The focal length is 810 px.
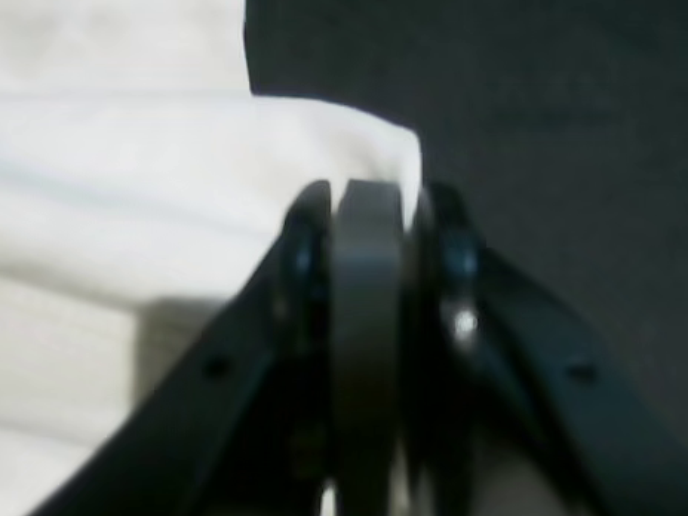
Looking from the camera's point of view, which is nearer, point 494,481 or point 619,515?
point 619,515

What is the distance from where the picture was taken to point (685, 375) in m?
0.21

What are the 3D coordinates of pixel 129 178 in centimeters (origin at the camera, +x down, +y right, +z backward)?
(-1.7, -4.7, -18.4)

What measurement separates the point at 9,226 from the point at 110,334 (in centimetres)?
3.1

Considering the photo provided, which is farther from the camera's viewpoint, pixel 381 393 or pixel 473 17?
pixel 473 17

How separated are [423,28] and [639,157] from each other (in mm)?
66

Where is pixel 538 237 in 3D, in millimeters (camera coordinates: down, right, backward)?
(-5, 51, -211)

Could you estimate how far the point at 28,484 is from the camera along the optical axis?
178mm

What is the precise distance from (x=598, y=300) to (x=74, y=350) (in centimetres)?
13.1

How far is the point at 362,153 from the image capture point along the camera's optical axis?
202 millimetres

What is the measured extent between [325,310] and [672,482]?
0.04m

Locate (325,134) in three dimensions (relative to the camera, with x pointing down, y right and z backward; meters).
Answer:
(-0.030, -0.004, -0.200)

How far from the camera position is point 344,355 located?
91 millimetres

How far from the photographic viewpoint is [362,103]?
20.5 cm

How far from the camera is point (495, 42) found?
8.22 inches

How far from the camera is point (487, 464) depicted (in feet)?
0.29

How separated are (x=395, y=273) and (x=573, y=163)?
0.434 feet

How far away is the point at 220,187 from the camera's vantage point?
0.19m

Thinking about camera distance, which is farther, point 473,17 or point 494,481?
point 473,17

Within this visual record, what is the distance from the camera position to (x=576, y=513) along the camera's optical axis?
0.07 metres

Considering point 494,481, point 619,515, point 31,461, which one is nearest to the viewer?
point 619,515

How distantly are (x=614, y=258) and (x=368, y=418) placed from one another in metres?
0.14

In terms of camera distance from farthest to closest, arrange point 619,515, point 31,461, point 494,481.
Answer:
point 31,461
point 494,481
point 619,515
